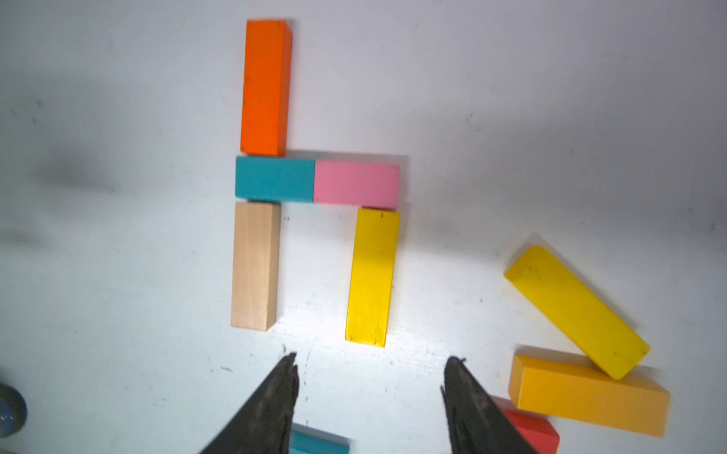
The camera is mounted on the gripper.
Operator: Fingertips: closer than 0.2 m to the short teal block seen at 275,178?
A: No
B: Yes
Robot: B
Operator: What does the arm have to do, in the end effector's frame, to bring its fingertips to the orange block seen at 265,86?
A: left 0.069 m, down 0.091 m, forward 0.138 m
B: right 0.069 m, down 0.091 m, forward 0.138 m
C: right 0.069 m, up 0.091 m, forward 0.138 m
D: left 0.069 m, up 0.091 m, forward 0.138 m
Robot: D
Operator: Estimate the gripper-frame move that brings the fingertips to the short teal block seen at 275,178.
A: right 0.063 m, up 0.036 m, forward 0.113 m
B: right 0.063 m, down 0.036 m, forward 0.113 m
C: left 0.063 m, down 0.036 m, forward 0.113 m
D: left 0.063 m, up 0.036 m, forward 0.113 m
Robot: D
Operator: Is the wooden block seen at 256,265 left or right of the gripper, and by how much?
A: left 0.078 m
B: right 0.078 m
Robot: A
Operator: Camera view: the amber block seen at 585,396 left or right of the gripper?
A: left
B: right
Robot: B
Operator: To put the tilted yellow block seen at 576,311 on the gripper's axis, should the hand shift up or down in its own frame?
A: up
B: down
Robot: B
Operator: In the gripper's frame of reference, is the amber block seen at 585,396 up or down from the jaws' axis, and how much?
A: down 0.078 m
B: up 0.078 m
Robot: A
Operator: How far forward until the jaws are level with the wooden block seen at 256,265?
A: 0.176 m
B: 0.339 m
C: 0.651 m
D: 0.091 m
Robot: D
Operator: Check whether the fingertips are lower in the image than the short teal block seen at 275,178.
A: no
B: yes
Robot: B
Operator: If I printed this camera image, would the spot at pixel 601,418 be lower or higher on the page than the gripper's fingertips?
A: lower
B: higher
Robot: A
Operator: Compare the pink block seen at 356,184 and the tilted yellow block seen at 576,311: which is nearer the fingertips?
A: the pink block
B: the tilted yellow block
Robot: A
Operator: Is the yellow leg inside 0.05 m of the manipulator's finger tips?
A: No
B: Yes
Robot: A
